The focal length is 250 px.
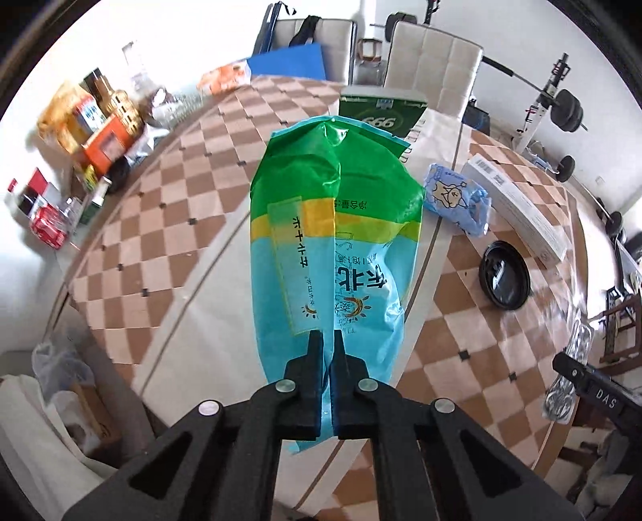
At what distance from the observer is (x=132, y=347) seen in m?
0.241

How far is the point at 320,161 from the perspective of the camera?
104mm

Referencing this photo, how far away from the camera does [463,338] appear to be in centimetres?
23.9

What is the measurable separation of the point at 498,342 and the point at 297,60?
1.058 metres

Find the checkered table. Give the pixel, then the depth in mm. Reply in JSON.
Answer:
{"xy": [168, 224], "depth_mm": 309}

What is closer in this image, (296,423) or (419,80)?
(296,423)

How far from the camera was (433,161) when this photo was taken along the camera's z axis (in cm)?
33.9

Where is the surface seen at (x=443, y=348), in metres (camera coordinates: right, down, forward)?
(0.132, 0.085, 0.236)

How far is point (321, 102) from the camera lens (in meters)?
0.411

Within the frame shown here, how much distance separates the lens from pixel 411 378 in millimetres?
226

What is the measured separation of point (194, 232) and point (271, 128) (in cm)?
23.0

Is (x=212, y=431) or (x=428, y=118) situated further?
(x=428, y=118)

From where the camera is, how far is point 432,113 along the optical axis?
402mm

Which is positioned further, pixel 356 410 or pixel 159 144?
pixel 159 144

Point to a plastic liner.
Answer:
[60,380]

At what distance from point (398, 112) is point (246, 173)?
231 mm

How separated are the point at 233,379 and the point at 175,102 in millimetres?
617

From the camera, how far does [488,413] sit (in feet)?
0.663

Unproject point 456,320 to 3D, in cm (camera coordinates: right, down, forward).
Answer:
(15.3, 5.8, 24.7)
